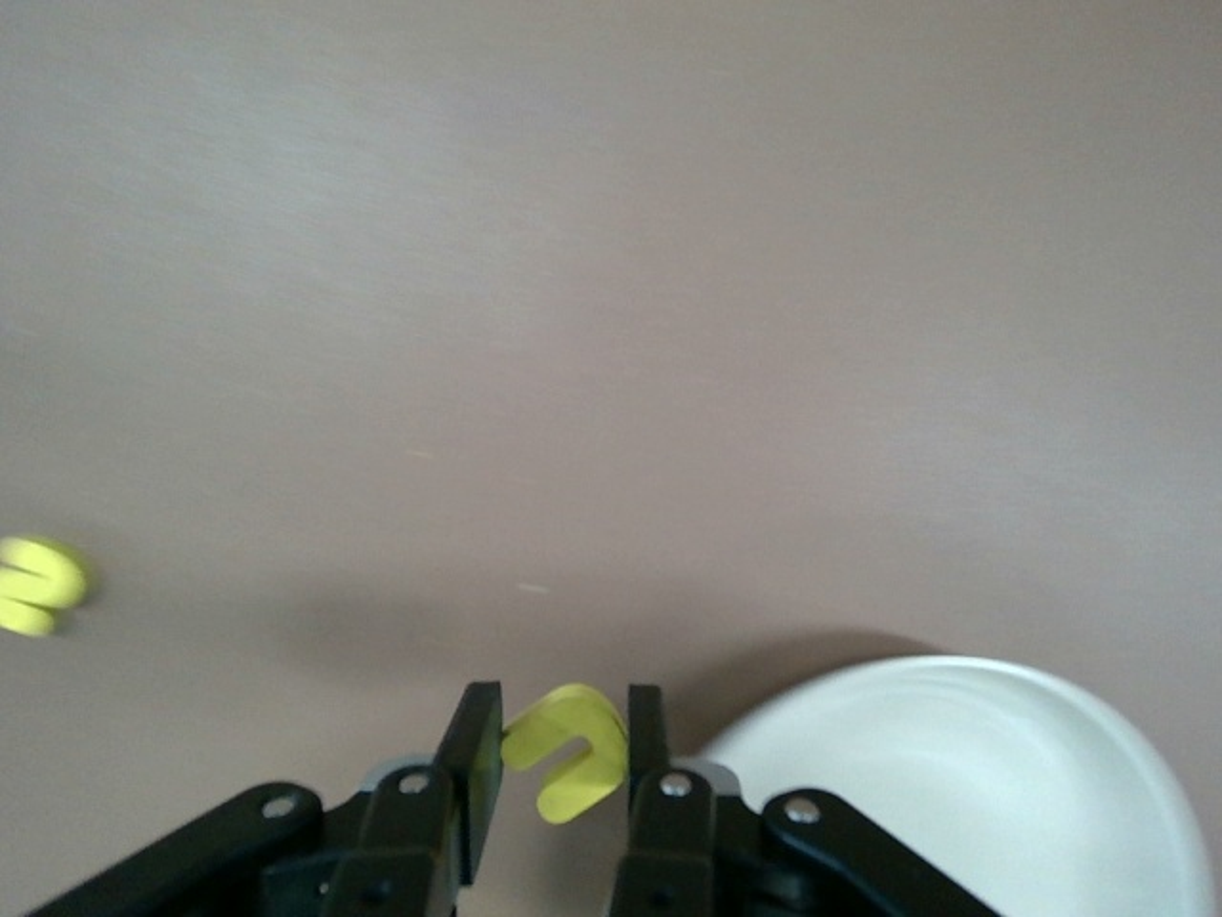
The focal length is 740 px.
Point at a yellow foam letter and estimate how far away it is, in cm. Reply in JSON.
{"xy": [33, 585], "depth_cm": 20.4}
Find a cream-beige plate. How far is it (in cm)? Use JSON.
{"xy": [993, 784], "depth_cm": 24.8}
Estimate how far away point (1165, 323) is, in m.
0.258
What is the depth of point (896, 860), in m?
0.099
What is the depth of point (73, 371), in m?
0.209
